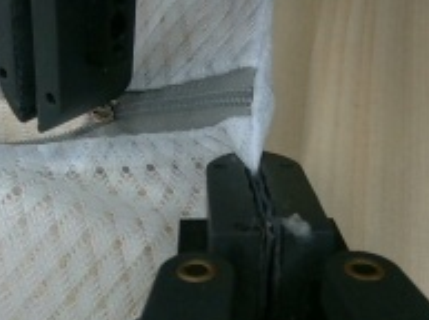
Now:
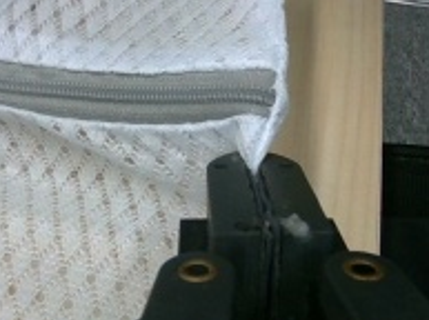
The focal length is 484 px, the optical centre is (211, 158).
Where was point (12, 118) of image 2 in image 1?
hidden
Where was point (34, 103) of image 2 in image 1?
hidden
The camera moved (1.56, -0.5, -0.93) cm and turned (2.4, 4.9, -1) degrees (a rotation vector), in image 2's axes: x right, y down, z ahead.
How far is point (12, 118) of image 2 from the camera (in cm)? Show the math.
In image 1: hidden, so can't triangulate
Depth by eye ≈ 14.2 cm
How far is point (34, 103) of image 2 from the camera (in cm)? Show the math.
In image 1: hidden, so can't triangulate
Depth by eye ≈ 14.3 cm
